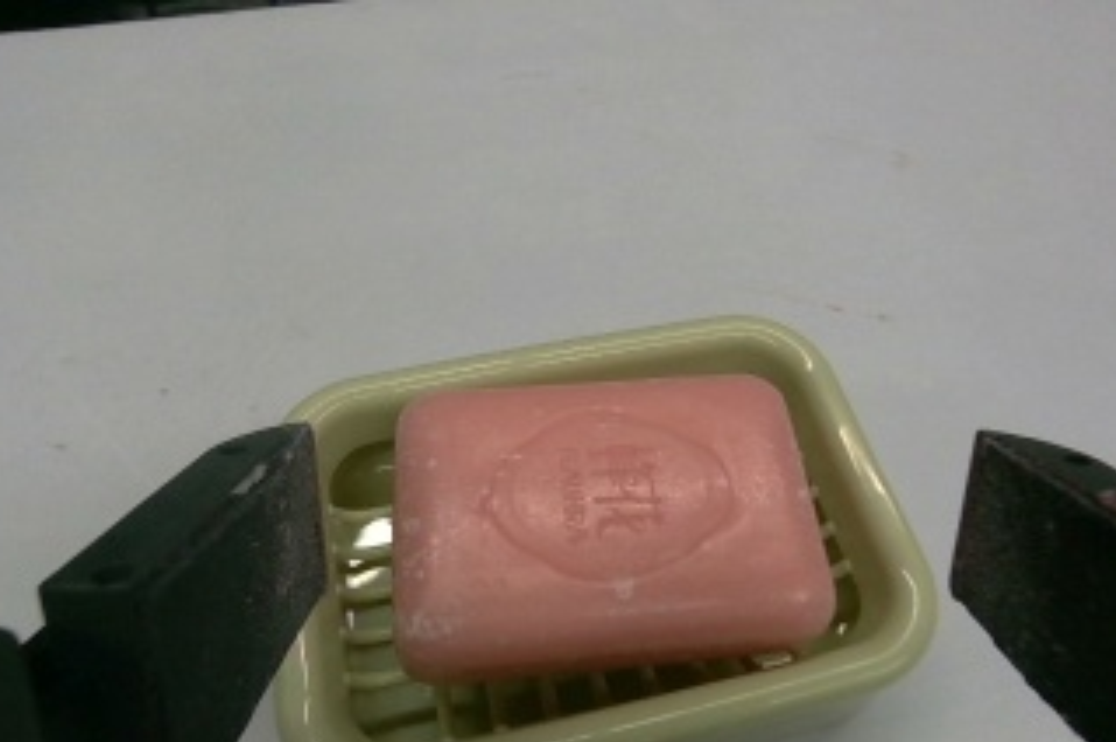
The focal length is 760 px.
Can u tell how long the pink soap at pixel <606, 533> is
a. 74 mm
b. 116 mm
a
